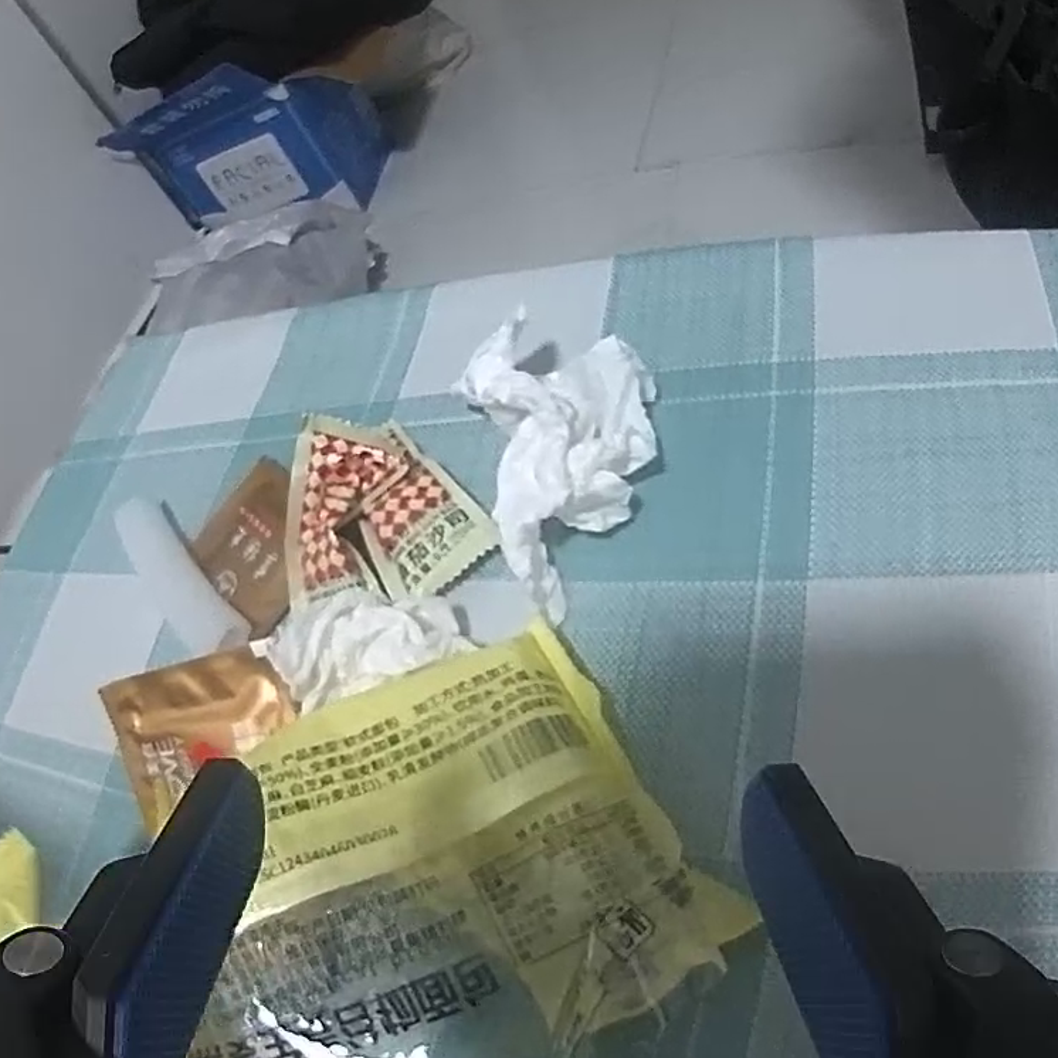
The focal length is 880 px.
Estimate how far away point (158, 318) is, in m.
1.107
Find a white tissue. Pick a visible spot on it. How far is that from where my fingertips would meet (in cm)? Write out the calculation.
Where the fingertips would meet: pixel (512, 788), depth: about 12.9 cm
White tissue: pixel (568, 443), depth: about 22.7 cm
Forward = object depth - fingertip depth = 22.7 - 12.9 = 9.8 cm
Right of the fingertips: about 1.5 cm
Down from the fingertips: about -6.3 cm
Straight-line distance = sqrt(forward^2 + right^2 + down^2) = sqrt(9.8^2 + 1.5^2 + (-6.3)^2) = 11.7 cm
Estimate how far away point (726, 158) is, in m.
1.021
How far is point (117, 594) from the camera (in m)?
0.317
